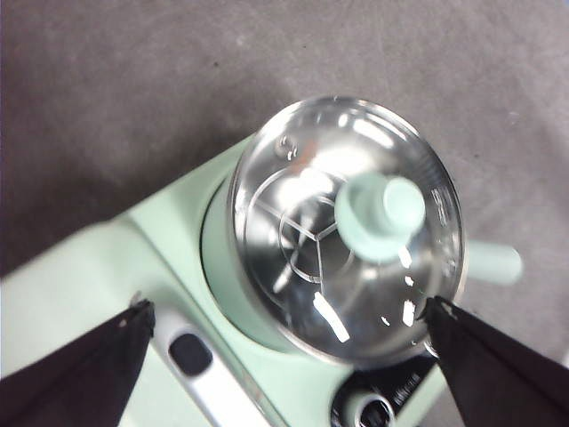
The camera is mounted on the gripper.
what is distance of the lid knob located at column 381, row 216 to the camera Looking through the camera, the lid knob located at column 381, row 216 is about 20.3 cm away.
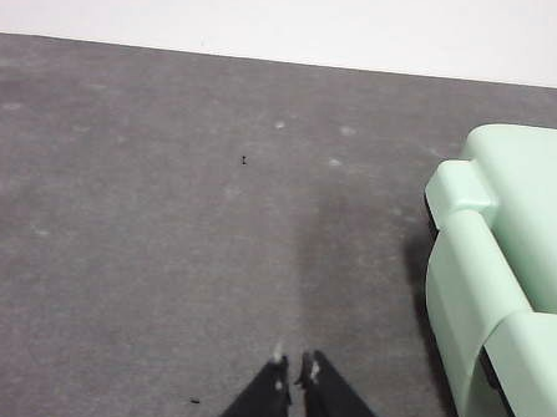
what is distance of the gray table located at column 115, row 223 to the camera Looking through the camera, the gray table located at column 115, row 223 is about 36.5 cm away.
